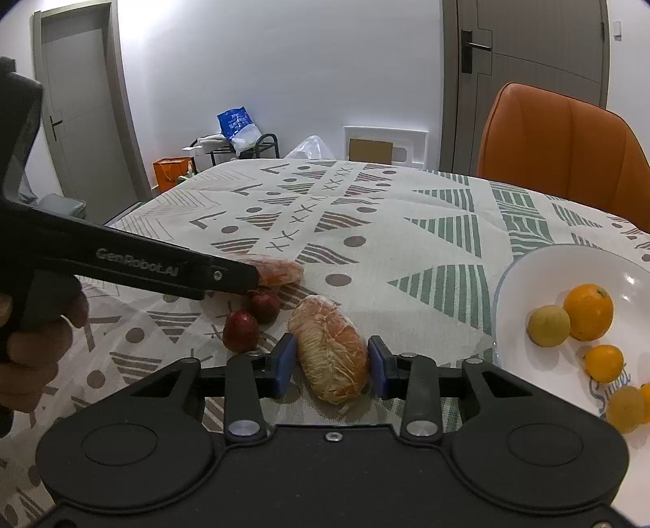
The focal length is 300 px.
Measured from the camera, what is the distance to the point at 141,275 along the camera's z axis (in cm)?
10.0

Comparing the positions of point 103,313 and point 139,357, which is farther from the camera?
point 103,313

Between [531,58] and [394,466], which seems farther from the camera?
[531,58]

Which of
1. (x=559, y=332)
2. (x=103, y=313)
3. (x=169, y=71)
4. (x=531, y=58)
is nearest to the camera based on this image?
(x=559, y=332)

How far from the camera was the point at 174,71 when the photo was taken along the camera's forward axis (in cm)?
170.0

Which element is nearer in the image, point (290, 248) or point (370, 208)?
point (290, 248)

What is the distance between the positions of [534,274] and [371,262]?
0.120 metres

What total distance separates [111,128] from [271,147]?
1.565 meters

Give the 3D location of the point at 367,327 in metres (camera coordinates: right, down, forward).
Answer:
(0.021, 0.036, 0.182)

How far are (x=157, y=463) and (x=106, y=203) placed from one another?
2.824m

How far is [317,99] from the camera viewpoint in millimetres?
1538

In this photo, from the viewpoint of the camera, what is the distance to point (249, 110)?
1723 mm

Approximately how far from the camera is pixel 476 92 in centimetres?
118.1

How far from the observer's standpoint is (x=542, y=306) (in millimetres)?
160

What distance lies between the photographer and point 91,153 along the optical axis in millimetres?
1748

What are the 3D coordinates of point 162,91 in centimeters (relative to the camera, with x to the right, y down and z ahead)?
(-138.0, -142.6, 184.4)

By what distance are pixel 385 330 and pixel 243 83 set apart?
1982mm

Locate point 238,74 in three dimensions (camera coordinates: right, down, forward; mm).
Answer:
(-613, -1244, 1588)

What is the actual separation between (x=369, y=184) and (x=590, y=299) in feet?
0.917

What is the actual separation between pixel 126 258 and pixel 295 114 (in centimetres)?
180.3

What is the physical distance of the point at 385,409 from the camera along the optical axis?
13.7 centimetres

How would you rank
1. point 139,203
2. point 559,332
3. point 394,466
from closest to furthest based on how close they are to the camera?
point 394,466 < point 559,332 < point 139,203

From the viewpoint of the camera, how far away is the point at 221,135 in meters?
1.726
